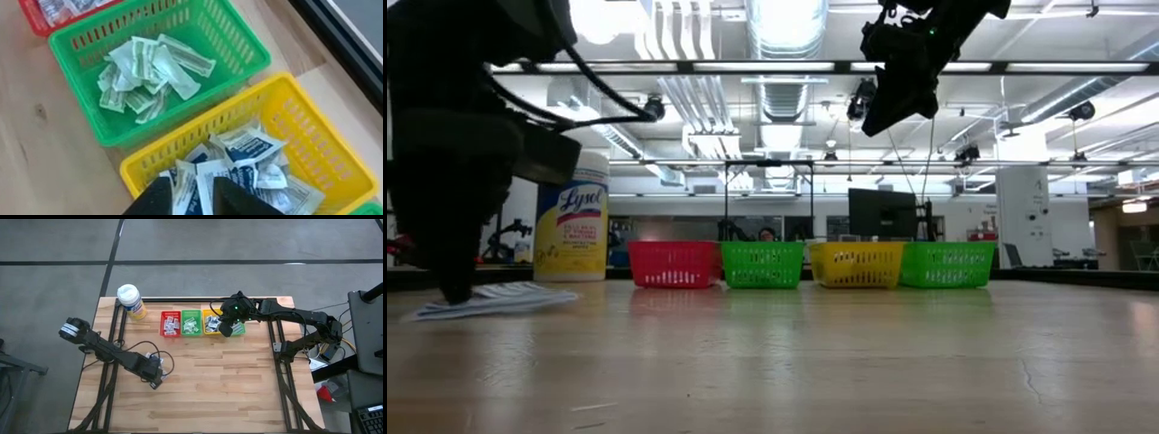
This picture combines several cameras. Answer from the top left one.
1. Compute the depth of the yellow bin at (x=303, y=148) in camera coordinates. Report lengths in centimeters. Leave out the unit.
30.7
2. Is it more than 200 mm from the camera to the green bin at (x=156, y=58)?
Yes.
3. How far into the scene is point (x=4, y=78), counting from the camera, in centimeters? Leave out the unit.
34.3
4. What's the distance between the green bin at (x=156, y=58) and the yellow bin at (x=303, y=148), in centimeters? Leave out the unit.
15.2
